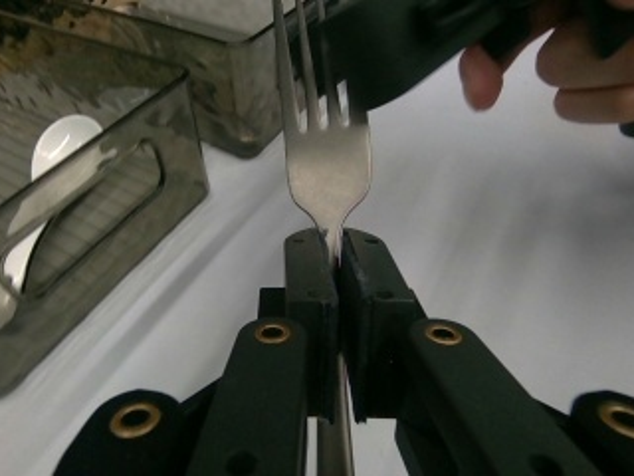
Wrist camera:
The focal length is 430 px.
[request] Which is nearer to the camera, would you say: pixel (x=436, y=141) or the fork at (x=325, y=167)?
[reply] the fork at (x=325, y=167)
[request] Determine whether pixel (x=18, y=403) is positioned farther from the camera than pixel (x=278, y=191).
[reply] no
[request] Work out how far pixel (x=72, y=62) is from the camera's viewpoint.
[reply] 242 mm
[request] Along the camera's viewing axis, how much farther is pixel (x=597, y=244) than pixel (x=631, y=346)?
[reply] 38 mm
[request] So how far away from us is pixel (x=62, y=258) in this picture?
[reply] 219 mm
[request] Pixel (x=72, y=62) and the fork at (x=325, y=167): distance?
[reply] 203 mm
